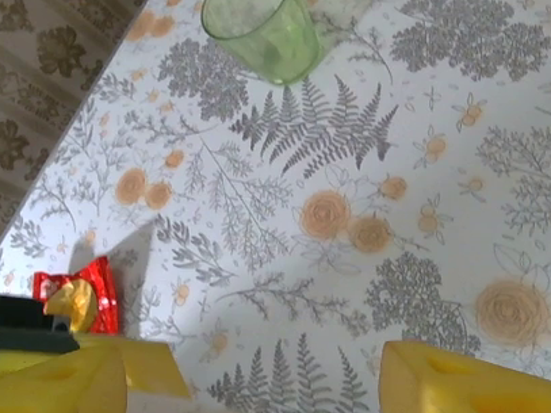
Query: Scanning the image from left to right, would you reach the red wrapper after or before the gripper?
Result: Before.
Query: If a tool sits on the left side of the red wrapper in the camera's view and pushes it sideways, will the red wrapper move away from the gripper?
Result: No.
